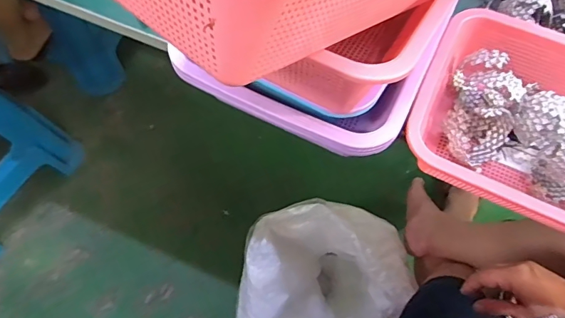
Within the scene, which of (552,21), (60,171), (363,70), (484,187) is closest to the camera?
(363,70)

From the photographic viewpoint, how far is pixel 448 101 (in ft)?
1.50

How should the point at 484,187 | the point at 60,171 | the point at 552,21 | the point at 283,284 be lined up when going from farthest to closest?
the point at 60,171 > the point at 283,284 > the point at 552,21 > the point at 484,187

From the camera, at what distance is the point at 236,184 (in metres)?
1.19

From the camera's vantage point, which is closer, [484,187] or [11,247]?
[484,187]

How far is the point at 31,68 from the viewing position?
1311 mm

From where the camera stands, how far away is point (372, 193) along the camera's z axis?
1.07 meters

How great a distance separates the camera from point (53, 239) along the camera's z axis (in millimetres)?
1118

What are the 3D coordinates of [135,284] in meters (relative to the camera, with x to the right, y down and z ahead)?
(-0.361, 0.308, 1.086)

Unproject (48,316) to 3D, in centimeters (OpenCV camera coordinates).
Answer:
(-54.9, 37.0, 104.2)

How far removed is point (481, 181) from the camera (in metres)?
0.35

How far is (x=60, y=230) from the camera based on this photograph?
3.702 feet

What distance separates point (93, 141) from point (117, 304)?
0.45 meters

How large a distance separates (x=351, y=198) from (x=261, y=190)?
0.25 metres

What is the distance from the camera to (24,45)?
110.6 cm

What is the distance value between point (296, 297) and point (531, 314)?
1.474ft

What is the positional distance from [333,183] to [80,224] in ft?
2.17

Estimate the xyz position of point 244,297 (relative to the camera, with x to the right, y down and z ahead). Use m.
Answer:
(-0.068, 0.248, 0.782)

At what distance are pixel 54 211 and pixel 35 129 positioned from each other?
0.736 feet

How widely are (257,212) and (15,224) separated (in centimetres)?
61.9

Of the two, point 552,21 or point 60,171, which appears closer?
point 552,21

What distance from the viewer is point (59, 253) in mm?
1104

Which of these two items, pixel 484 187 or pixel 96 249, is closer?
pixel 484 187
